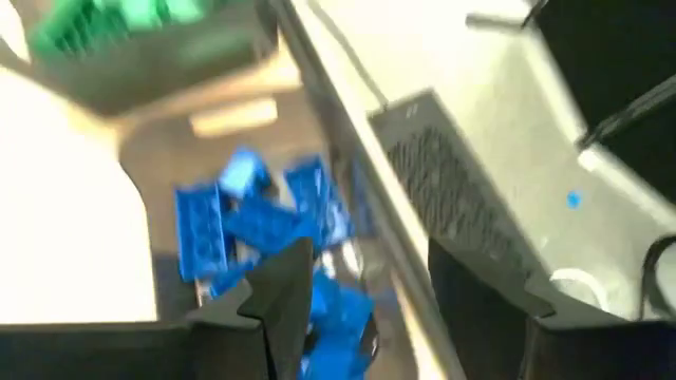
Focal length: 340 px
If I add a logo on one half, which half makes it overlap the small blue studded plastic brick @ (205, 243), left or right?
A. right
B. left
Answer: B. left
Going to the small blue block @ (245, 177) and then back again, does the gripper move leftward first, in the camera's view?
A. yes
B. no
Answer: A. yes
